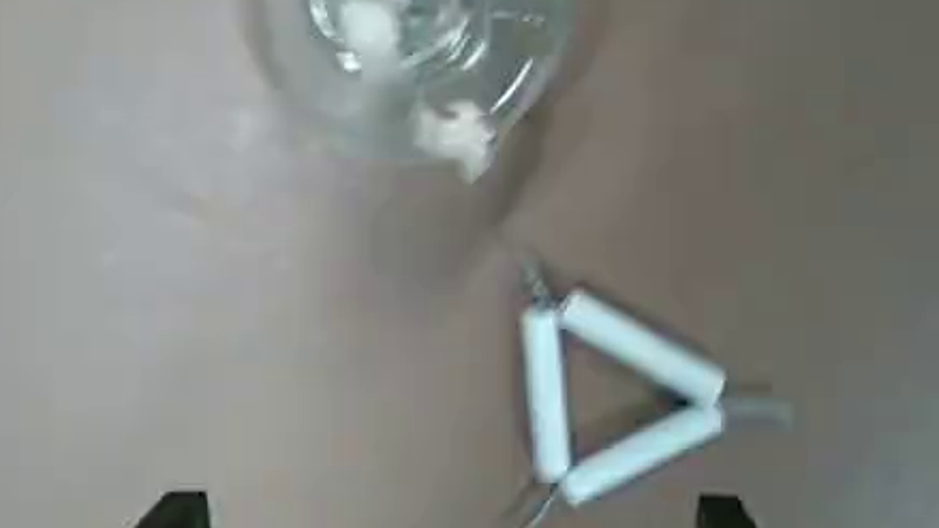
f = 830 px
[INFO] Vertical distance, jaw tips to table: 11.0 centimetres
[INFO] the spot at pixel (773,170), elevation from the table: 0.0 centimetres
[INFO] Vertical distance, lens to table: 24.7 centimetres
